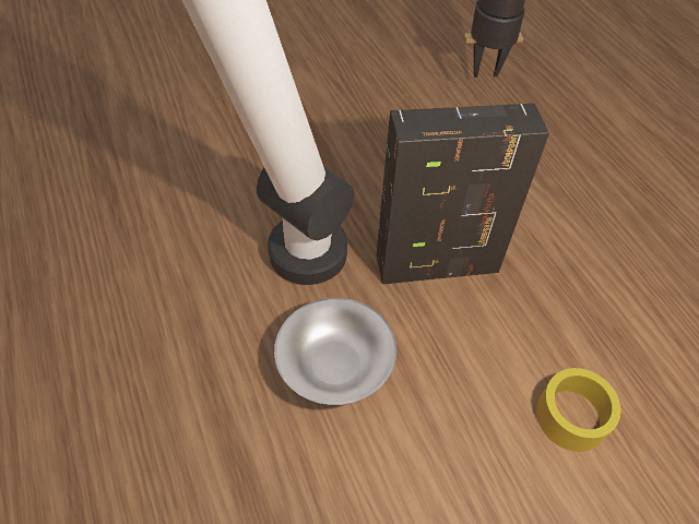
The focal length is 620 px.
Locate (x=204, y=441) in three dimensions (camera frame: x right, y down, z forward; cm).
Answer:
(-18.3, 22.8, 80.5)

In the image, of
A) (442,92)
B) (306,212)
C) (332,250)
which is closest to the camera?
(306,212)

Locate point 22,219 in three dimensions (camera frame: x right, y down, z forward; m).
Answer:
(-0.515, -0.066, 1.020)

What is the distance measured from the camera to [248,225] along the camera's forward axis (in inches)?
40.39

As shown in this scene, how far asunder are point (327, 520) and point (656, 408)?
0.477m

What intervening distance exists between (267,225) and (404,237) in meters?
0.262

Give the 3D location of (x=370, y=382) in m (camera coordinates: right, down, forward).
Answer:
(0.029, 0.163, 0.841)

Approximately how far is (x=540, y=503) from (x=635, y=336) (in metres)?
0.310

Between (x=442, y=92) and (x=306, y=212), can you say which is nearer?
(x=306, y=212)

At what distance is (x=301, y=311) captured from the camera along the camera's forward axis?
2.883 ft

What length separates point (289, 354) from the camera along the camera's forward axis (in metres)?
0.862

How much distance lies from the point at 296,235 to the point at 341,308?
0.123m

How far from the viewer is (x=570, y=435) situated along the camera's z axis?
30.44 inches

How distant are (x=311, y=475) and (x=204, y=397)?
179 millimetres

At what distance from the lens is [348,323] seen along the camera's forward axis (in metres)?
0.898

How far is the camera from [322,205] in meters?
0.832

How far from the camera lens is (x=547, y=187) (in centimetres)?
110.0

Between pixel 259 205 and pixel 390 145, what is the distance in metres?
0.340

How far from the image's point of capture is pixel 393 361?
0.829 meters

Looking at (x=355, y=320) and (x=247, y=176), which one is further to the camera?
(x=247, y=176)

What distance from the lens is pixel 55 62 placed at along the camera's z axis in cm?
126.7

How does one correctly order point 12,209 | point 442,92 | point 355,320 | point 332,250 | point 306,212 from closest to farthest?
point 306,212, point 355,320, point 332,250, point 12,209, point 442,92
